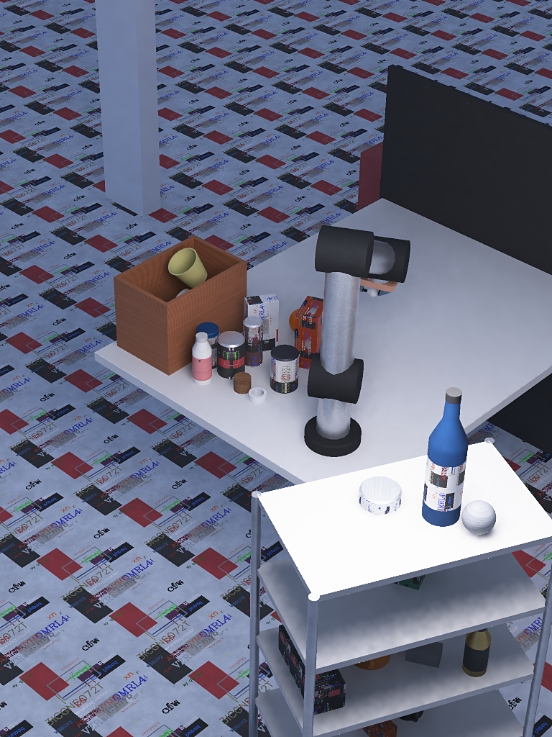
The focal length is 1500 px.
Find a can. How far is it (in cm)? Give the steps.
Pixel: (253, 340)
Endpoints: (253, 316), (253, 366)
Span in pixels = 366 - 316 = 50 px
Real span ≈ 13.9 cm
Depth = focal length × real span / span in pixels = 1500 × 13.9 / 50 = 417.0 cm
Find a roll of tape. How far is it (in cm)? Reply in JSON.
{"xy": [257, 392], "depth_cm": 388.9}
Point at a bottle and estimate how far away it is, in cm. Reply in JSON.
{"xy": [202, 360], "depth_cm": 387.4}
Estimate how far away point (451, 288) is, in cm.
432.9
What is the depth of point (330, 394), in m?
3.60
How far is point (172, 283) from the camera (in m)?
4.11
